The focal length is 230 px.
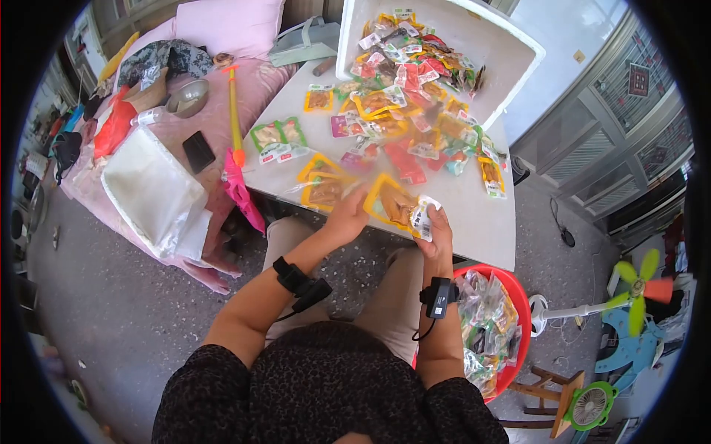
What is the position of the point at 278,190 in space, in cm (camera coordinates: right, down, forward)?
(-17.1, -7.1, 47.8)

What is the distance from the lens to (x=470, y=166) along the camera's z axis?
0.579 m

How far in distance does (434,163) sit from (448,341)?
42.6 centimetres

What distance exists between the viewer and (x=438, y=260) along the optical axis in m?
0.389

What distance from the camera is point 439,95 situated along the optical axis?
63.2 centimetres

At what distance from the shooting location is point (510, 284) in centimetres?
81.2

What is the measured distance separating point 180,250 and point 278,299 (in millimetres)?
349

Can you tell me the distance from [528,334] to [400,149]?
3.381ft

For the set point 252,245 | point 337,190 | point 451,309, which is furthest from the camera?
point 252,245

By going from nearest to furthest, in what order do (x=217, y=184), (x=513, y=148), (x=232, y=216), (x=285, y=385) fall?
1. (x=285, y=385)
2. (x=217, y=184)
3. (x=232, y=216)
4. (x=513, y=148)

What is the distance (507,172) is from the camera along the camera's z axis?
619 mm

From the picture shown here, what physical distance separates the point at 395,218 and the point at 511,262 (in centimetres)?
40.3

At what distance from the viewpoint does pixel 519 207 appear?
3.804ft

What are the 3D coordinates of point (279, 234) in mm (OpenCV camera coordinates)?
(-168, 27, 476)

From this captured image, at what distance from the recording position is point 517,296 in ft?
2.629

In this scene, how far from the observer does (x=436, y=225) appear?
0.393m

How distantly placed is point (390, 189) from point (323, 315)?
333 mm

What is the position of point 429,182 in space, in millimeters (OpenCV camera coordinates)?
(181, -99, 538)

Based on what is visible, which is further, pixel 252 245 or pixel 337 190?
pixel 252 245

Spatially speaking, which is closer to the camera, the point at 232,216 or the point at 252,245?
the point at 232,216

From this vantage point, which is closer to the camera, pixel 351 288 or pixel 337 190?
pixel 337 190

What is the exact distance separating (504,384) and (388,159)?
1.072 metres

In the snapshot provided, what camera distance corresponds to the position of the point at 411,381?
8.87 inches
